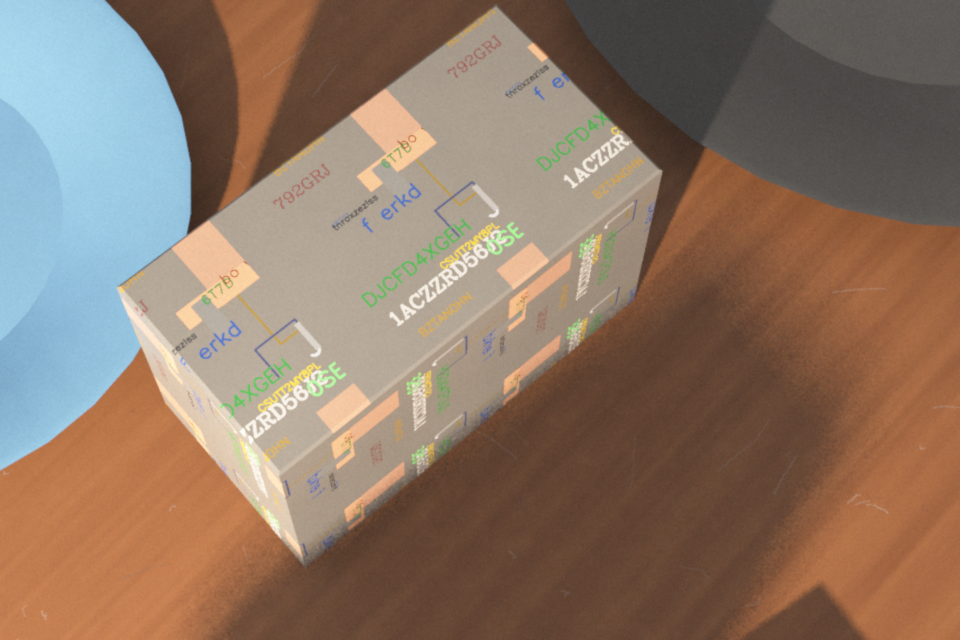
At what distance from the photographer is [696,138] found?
544 millimetres

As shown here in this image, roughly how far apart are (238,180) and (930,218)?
19.8cm

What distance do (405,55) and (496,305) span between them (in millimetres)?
143

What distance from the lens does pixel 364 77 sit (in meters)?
0.573

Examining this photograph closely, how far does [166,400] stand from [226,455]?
0.128 feet

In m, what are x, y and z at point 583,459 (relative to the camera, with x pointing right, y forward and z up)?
(0.029, 0.529, -0.038)

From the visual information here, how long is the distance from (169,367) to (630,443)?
13.3 centimetres

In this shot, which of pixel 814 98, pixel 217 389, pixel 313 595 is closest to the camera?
pixel 217 389

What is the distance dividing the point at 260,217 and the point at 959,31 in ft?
0.772

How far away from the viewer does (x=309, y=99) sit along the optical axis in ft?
1.869

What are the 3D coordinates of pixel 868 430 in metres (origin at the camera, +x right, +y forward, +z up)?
(0.108, 0.533, -0.031)

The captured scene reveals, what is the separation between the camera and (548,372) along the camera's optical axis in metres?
0.538

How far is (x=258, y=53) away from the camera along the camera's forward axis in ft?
1.887

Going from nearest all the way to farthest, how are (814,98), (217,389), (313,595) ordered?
(217,389), (313,595), (814,98)

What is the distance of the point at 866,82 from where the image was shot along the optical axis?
568 mm

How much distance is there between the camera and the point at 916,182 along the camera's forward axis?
544 millimetres

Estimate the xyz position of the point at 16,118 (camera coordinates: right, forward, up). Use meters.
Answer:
(-0.136, 0.562, 0.059)

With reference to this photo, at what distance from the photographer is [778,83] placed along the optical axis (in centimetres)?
56.2

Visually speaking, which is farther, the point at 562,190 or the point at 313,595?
the point at 313,595

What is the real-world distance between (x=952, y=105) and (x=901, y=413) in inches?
3.78

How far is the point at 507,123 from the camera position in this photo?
47.3 cm
